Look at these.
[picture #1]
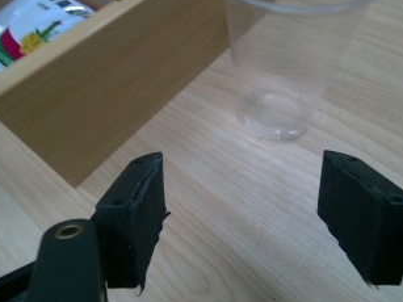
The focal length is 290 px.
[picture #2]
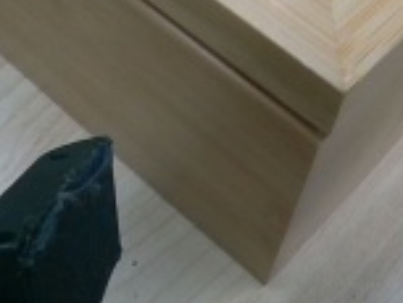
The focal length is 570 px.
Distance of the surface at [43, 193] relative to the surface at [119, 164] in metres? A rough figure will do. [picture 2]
Close to 0.09 m.
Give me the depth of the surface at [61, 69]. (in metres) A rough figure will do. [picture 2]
Roughly 0.16 m from the viewpoint.
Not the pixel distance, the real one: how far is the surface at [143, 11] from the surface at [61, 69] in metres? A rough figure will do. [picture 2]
That's roughly 0.06 m.
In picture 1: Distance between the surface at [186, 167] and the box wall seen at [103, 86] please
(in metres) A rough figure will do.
Just about 0.07 m.
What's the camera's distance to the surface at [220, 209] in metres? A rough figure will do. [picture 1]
Roughly 0.16 m from the viewpoint.
